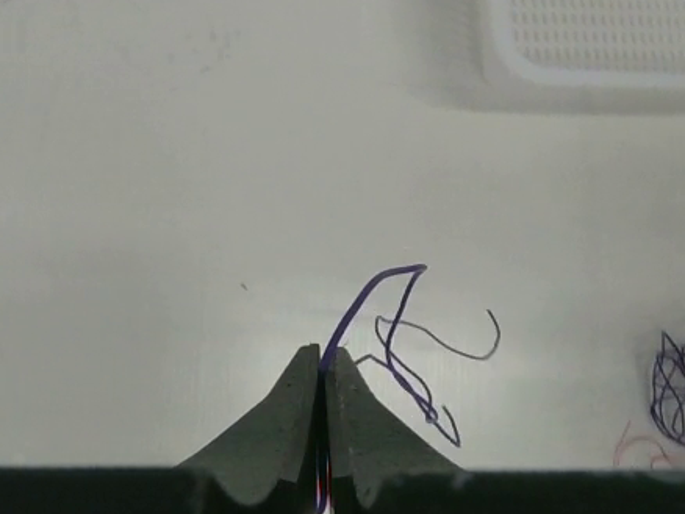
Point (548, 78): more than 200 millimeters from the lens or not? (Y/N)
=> Y.
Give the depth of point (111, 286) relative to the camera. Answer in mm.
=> 464
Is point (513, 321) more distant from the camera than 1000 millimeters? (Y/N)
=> N.
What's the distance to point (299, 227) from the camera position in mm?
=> 497
